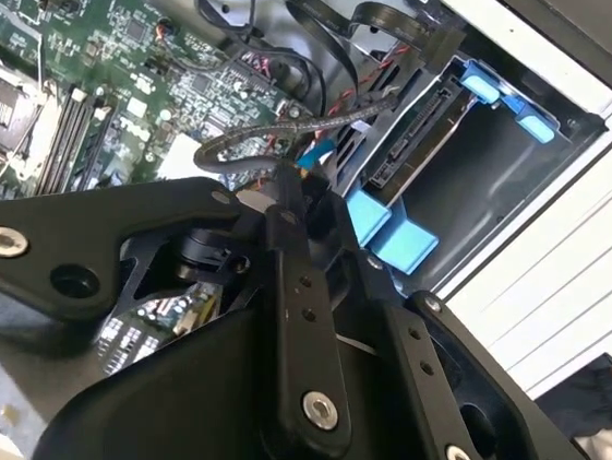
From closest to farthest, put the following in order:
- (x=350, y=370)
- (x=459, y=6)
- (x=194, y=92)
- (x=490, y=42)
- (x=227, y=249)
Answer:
(x=350, y=370), (x=227, y=249), (x=459, y=6), (x=490, y=42), (x=194, y=92)

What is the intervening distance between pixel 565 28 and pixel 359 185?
10.4cm

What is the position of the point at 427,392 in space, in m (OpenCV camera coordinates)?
(0.022, 0.029, 0.079)

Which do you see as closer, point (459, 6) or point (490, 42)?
point (459, 6)

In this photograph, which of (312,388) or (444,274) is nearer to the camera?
(312,388)

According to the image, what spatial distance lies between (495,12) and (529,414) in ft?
0.452

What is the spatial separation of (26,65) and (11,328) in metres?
0.349

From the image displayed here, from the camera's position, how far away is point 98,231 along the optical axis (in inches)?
3.13

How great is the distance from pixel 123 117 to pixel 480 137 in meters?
0.271

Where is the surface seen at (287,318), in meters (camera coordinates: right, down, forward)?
(-0.004, 0.016, 0.081)

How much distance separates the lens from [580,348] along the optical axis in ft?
1.467

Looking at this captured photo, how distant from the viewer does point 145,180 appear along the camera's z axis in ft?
1.216

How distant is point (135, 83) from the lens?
1.084ft

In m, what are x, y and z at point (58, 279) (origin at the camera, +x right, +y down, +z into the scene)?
(-0.041, 0.008, 0.069)

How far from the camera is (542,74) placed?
0.545ft

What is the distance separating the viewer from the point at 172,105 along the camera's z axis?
337 millimetres

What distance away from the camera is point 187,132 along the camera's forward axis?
34.6 cm

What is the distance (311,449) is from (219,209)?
0.199 feet

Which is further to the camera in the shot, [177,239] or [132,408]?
[177,239]

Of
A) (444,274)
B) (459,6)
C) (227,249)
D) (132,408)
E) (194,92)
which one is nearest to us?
(132,408)

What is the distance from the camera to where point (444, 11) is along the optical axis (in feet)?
0.587

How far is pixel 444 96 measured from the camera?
0.192 meters

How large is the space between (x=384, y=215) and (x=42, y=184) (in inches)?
12.48
